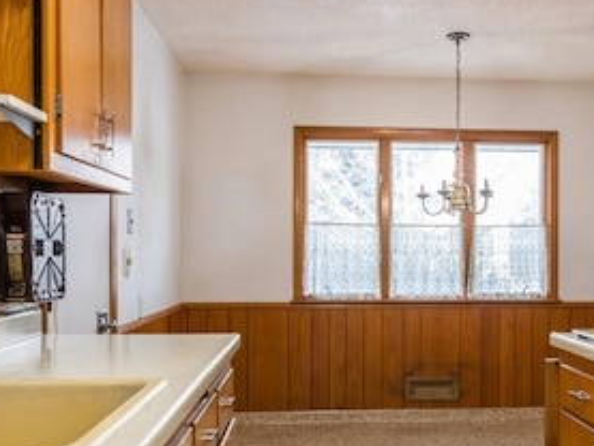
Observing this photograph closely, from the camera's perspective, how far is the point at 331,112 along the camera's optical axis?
5.00 meters

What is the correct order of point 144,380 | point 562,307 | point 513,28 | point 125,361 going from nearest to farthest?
point 144,380, point 125,361, point 513,28, point 562,307

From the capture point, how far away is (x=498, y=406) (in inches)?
188

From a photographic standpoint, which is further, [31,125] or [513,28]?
[513,28]

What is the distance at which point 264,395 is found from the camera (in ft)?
16.0

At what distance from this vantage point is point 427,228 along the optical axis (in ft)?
16.1

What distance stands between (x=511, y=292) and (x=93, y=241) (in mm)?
3155

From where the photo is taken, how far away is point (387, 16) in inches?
147

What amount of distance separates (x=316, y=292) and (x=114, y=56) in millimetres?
3097

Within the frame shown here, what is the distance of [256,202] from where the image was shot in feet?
16.3

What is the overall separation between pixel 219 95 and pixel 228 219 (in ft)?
2.98

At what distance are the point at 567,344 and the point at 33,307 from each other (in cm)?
174

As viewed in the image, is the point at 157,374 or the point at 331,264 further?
the point at 331,264

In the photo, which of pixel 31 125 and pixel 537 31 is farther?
pixel 537 31

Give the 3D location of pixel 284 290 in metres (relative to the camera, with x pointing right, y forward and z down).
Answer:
(-0.08, 4.94, 0.50)

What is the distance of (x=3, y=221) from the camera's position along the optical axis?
2083mm

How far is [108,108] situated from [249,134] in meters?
2.98

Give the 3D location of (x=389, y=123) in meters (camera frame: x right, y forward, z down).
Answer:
(0.70, 4.97, -0.74)

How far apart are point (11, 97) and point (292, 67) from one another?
3.54 m

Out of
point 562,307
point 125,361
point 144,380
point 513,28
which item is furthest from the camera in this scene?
point 562,307

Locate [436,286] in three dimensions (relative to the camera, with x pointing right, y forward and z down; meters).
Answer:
(1.06, 4.90, 0.48)

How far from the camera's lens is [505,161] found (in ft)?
16.4

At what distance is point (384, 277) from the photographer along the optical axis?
4916 mm
